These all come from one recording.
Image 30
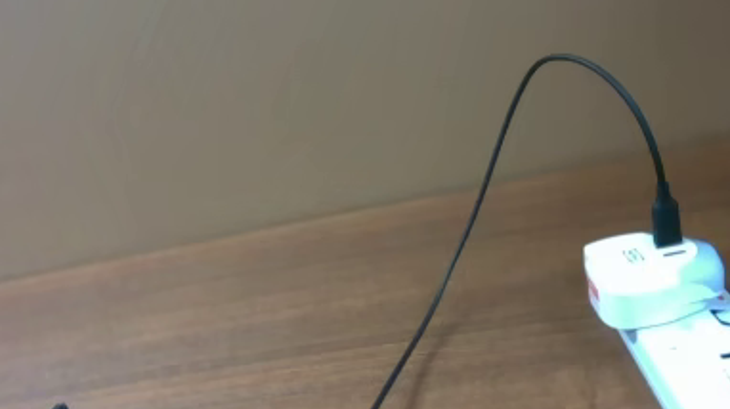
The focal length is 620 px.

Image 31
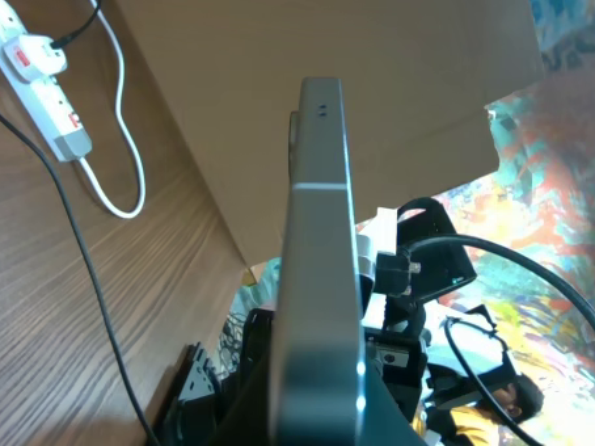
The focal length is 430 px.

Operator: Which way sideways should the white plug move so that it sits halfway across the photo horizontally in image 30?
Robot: left
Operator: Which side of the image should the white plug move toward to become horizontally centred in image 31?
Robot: right
